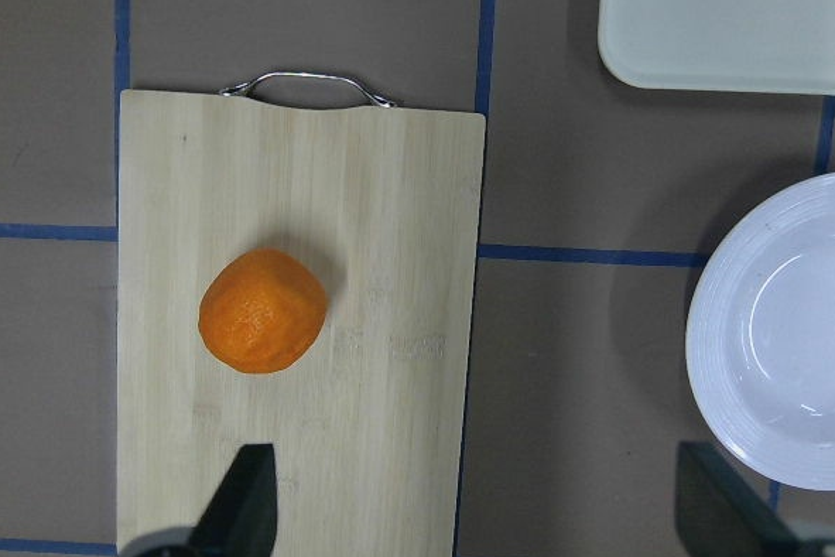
Distance from the claw tips to the orange is estimated at 249 mm.
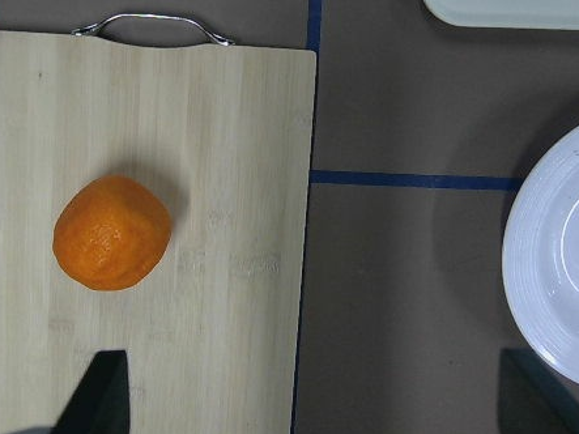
Distance from the claw tips to the orange is estimated at 252 mm.
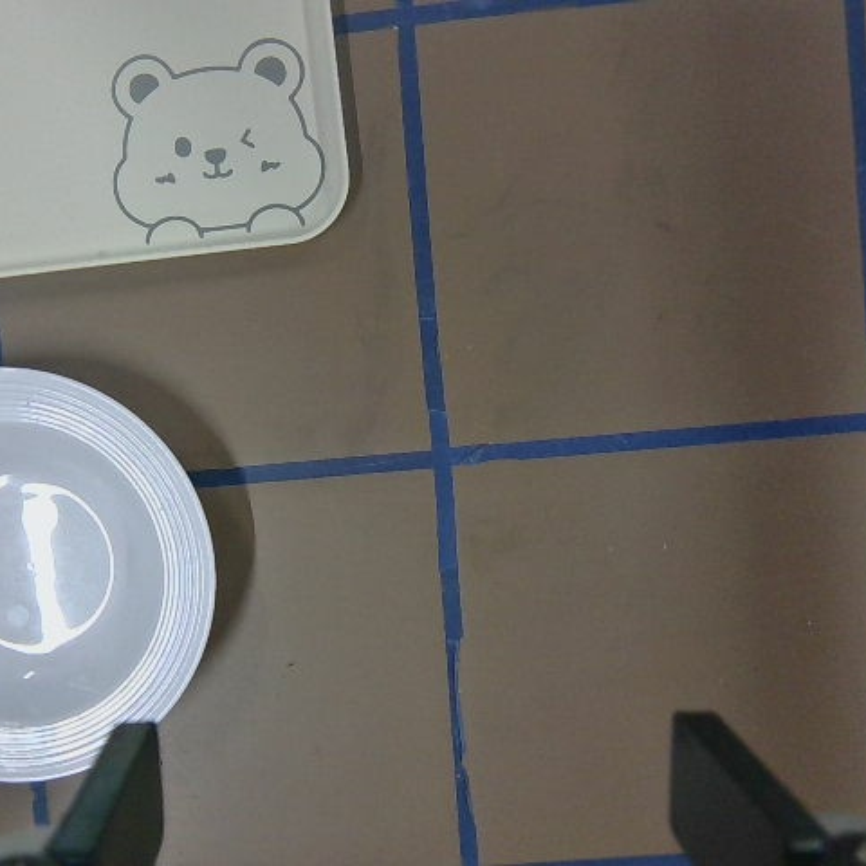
Distance from the claw tips to the plate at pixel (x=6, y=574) is estimated at 380 mm.
